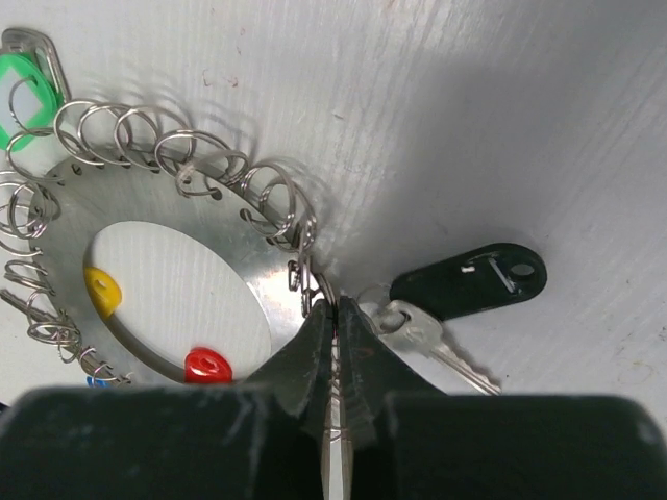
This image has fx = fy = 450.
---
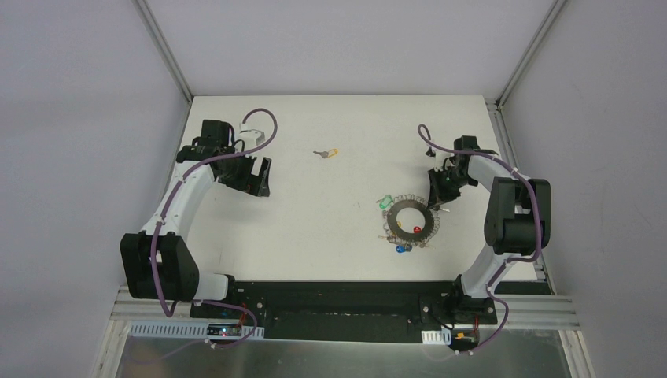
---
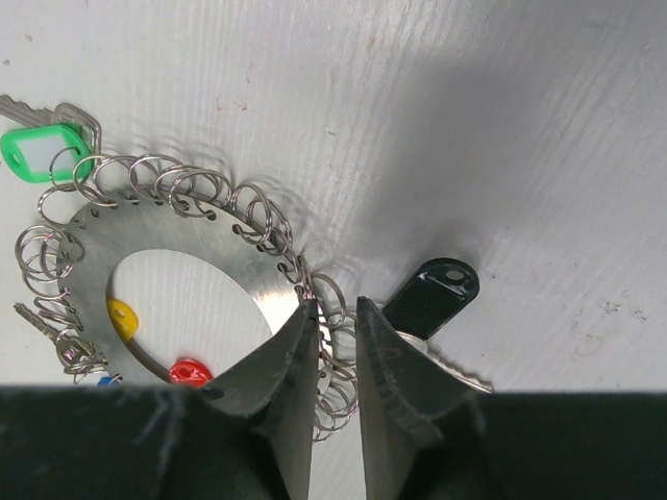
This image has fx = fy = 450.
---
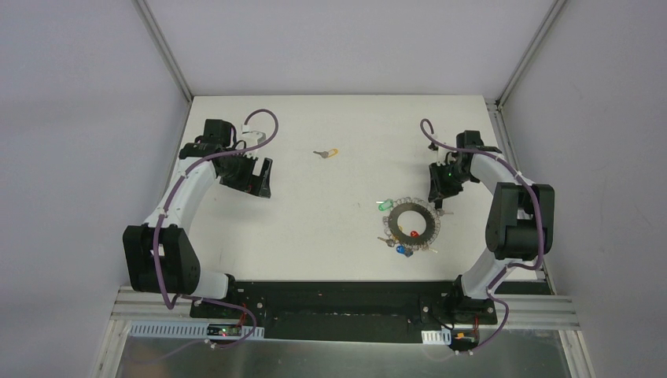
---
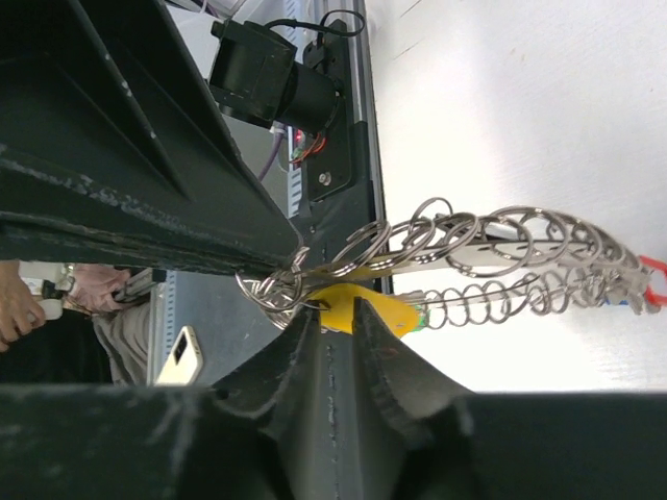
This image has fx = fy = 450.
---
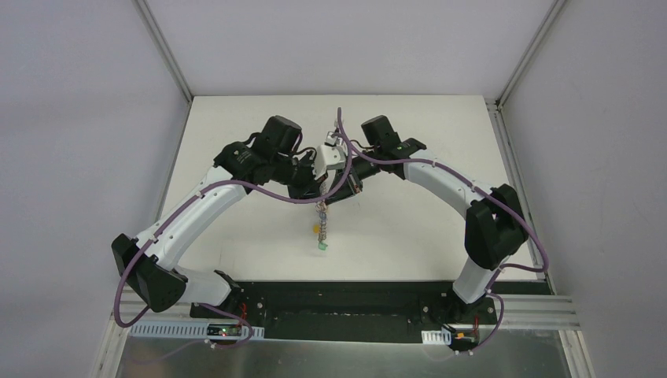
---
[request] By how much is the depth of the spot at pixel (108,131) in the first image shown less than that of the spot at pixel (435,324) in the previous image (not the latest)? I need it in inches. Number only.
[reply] 7.9
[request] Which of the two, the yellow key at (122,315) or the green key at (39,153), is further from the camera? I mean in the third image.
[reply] yellow key
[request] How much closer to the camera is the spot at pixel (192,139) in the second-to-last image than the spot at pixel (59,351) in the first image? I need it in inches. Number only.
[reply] 4.7
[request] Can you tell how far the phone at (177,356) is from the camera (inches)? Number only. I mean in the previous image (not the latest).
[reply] 27.6
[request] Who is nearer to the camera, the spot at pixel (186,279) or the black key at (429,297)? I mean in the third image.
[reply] black key at (429,297)
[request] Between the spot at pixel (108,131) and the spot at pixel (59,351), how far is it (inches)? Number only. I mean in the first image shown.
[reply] 5.9
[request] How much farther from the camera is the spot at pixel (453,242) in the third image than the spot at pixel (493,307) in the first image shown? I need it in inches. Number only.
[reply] 0.8
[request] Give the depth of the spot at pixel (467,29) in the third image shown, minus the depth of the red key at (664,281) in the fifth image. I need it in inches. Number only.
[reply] -4.5
